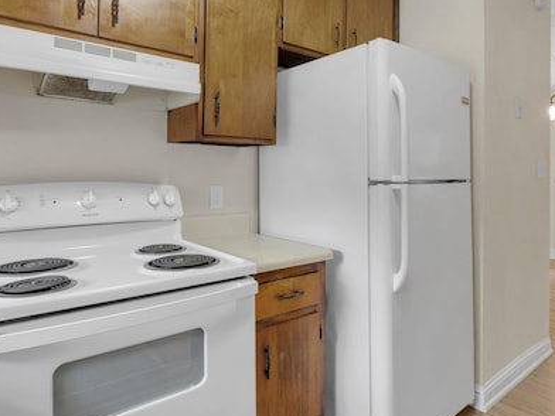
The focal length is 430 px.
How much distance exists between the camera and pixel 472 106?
7.32ft

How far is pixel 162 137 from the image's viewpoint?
2029 millimetres

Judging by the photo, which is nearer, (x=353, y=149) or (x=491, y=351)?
(x=353, y=149)

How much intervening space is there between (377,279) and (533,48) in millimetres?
1982

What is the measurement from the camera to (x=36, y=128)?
1711 mm

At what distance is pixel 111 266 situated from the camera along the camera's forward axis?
149cm

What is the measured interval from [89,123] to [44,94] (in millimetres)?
218

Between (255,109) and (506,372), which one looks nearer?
(255,109)

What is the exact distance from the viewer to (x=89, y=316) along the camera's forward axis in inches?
44.9

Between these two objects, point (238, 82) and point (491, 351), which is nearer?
point (238, 82)

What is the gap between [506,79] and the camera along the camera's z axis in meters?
2.37

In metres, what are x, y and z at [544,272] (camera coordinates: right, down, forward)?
(1.80, 0.43, 2.87)

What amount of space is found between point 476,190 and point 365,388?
117cm

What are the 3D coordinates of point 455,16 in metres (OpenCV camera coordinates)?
(0.98, -1.06, 2.28)

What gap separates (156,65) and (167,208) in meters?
0.62

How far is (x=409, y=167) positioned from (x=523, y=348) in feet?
5.44

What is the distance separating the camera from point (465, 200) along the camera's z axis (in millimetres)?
2101

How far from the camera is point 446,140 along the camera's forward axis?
196 cm

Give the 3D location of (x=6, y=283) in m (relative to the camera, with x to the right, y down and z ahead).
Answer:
(-0.76, 0.21, 1.25)

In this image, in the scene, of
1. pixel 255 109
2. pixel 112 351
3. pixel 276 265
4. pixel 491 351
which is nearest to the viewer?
pixel 112 351

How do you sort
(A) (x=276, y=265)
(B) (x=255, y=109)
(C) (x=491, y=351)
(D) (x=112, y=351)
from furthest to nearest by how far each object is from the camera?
1. (C) (x=491, y=351)
2. (B) (x=255, y=109)
3. (A) (x=276, y=265)
4. (D) (x=112, y=351)

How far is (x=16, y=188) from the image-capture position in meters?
1.57

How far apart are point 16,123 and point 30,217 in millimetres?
398
